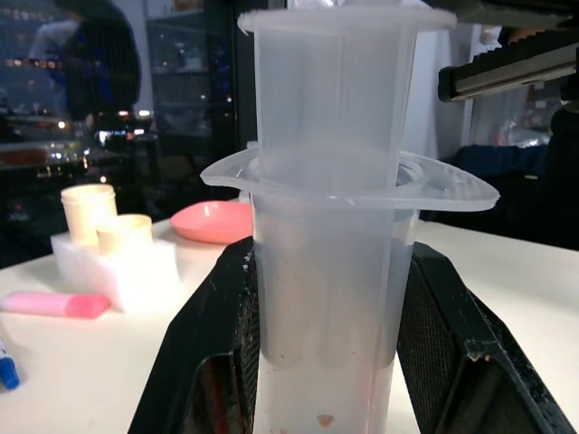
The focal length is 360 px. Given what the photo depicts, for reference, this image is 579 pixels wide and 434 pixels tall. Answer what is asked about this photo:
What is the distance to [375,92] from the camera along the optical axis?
6.4 cm

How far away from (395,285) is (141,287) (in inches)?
15.49

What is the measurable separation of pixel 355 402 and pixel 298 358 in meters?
0.019

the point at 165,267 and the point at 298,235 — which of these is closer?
the point at 298,235

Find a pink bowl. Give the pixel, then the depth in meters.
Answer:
[213,220], 0.662 meters

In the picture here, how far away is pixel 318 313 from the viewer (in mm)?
76

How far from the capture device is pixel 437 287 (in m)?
0.070

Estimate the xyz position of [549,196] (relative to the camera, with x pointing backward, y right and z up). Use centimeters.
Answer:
(-81.8, 59.9, 5.3)

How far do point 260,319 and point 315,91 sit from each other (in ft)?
0.175

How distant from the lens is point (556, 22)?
98mm

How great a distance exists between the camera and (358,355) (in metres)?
0.080

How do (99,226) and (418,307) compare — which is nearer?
(418,307)

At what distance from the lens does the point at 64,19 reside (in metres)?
0.833

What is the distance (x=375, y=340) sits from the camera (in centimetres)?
8.0

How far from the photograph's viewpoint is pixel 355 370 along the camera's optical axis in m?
0.082

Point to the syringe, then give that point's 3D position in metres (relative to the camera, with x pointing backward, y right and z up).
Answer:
[328,272], at (-0.072, 0.008, -0.011)

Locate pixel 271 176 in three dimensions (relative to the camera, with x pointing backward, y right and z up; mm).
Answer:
(-73, -4, 9)

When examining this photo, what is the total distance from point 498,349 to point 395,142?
0.041 meters
